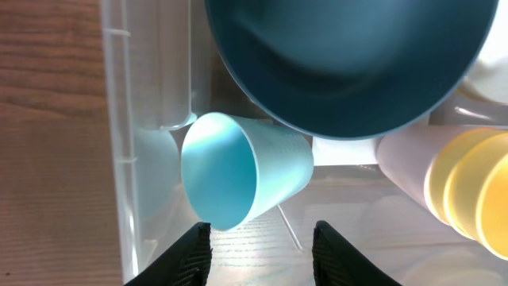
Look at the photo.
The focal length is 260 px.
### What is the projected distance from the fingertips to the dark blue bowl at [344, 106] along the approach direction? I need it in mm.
approximately 118 mm

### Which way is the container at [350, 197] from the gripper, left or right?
right

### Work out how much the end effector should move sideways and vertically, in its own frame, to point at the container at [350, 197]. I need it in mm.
103 mm to the right; 104 mm down

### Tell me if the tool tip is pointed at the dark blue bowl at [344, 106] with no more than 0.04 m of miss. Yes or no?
no

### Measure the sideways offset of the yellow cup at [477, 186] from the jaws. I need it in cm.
12.7 cm to the right

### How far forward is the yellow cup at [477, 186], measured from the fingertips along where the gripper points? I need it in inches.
approximately 1.9 in

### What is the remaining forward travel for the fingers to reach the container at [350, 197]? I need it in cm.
approximately 15.5 cm

